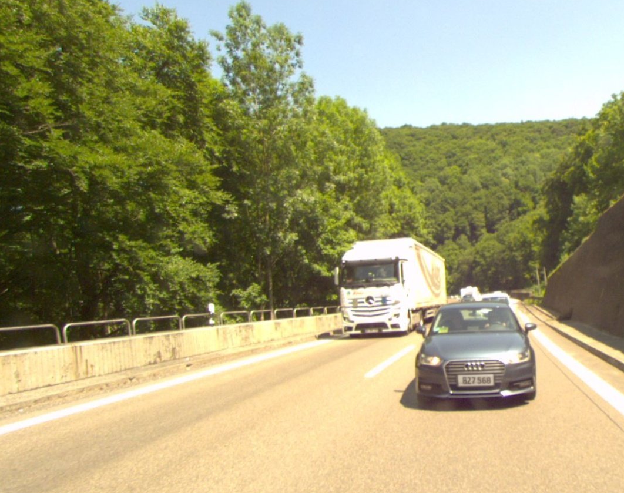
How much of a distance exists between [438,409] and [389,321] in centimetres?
1371

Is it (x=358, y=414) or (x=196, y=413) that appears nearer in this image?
(x=358, y=414)

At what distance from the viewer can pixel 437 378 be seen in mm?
6645

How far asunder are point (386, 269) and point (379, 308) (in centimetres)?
270

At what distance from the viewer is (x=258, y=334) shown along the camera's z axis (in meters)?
19.3

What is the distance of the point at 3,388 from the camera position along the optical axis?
1024cm

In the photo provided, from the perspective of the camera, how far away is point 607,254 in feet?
56.1

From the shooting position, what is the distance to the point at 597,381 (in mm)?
8440

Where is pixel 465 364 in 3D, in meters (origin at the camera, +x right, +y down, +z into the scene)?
(2.01, 1.52, 6.61)

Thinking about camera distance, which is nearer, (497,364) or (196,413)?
(497,364)

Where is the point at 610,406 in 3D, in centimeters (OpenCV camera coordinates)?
(417, 224, 658)

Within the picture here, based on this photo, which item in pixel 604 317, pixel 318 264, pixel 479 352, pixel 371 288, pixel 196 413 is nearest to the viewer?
pixel 479 352

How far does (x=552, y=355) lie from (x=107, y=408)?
957 centimetres

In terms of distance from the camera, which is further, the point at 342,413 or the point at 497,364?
the point at 342,413

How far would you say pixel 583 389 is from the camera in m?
7.92

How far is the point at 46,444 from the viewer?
302 inches

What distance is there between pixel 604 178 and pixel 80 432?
70510mm

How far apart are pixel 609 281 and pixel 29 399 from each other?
1512 centimetres

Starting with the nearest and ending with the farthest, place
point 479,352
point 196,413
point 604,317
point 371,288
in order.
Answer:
point 479,352
point 196,413
point 604,317
point 371,288

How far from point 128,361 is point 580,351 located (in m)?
10.7

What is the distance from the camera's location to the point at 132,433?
308 inches

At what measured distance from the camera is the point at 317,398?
922cm

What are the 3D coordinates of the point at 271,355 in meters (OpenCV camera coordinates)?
(-1.02, 3.34, 17.06)
